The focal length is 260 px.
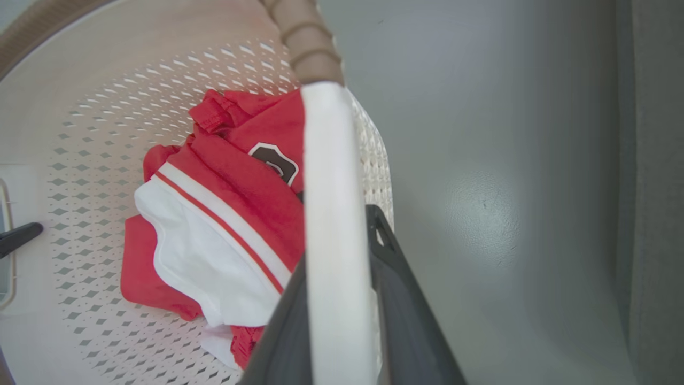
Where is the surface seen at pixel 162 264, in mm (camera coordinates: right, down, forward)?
(-126, 51, 179)

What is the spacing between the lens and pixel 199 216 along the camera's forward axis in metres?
0.153

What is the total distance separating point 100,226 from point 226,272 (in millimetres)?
143

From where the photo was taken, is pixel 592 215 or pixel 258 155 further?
pixel 592 215

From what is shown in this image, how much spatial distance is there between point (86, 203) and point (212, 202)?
5.42 inches

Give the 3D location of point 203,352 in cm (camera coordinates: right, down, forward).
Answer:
(-11.2, 13.0, 20.6)

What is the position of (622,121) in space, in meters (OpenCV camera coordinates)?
(0.248, -0.063, 0.218)

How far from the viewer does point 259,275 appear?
14.3 cm

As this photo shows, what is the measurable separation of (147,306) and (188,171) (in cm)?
14.1

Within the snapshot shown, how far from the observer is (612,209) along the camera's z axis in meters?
0.218

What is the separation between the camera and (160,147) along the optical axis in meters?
0.210

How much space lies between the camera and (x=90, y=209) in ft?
0.665

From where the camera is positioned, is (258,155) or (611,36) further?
(611,36)

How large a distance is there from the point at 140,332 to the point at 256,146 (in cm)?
18.2

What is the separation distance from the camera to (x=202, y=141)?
17.0 centimetres

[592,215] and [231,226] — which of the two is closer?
[231,226]

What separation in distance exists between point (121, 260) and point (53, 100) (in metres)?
0.130

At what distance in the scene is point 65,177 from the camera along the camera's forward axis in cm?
18.8

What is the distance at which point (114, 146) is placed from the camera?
0.207 metres

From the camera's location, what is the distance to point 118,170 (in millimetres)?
216

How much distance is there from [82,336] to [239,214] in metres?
0.168
